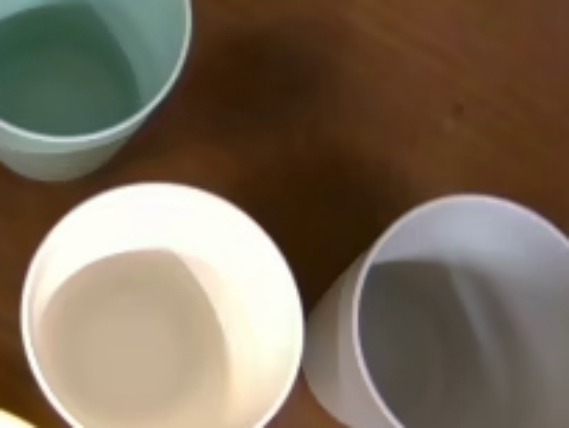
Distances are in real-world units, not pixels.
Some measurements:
Euclidean distance the spot at pixel (312, 1) to the spot at pixel (545, 56) ... 100 millimeters
Euclidean distance the spot at pixel (251, 293) to the spot at pixel (387, 173) ... 110 millimeters
Euclidean distance the spot at pixel (426, 43) to the spot at pixel (420, 6) ... 16 millimeters
the spot at pixel (426, 43) farther than the spot at pixel (251, 293) by ... 108 millimeters
the spot at pixel (312, 1) depth value ... 379 millimeters
more distant: the spot at pixel (387, 173) or the spot at pixel (340, 382) ... the spot at pixel (387, 173)
distance camera to the spot at pixel (420, 6) ... 391 millimeters
